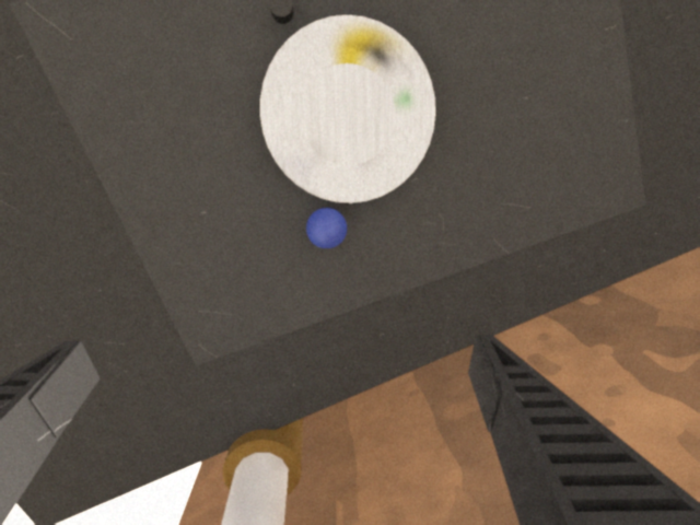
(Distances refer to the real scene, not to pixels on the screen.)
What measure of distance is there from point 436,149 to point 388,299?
16.6cm

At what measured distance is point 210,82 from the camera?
356 mm

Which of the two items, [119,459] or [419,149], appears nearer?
[419,149]

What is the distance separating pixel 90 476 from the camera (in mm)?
448

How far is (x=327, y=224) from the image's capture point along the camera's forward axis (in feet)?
1.181

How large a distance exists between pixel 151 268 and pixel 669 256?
22.72 inches

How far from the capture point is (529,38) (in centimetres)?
37.2

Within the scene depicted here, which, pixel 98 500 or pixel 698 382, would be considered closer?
pixel 98 500

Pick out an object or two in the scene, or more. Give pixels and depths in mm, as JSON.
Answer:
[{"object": "ball", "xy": [326, 228], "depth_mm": 360}, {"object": "cap", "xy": [281, 10], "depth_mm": 330}, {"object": "plate", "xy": [347, 108], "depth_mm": 369}]

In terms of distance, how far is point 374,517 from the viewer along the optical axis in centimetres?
55.1

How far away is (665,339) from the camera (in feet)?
2.078

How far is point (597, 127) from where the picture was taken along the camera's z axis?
0.399m

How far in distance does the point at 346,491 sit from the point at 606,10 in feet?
2.309

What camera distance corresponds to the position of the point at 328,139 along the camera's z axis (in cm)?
37.4

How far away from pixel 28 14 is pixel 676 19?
0.602 meters

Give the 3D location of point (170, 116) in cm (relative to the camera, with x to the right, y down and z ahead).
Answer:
(-16.9, -13.7, 36.0)

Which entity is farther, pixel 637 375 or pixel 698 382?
pixel 637 375

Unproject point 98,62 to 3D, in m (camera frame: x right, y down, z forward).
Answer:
(-0.225, -0.179, 0.344)
